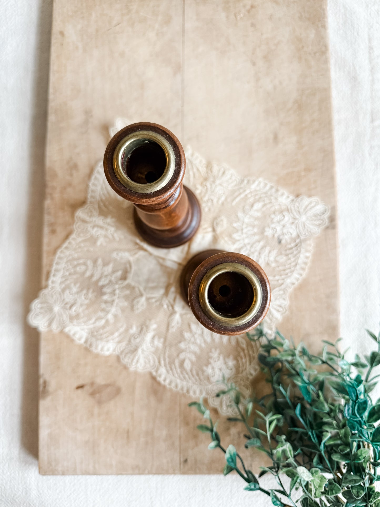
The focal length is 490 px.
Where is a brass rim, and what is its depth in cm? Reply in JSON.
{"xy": [216, 314], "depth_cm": 31.3}
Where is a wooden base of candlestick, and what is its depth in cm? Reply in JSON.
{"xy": [175, 231], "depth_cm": 38.3}
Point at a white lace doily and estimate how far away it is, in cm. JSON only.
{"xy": [148, 276], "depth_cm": 40.3}
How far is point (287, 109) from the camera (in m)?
0.413
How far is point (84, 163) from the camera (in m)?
0.412
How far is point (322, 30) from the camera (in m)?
0.417
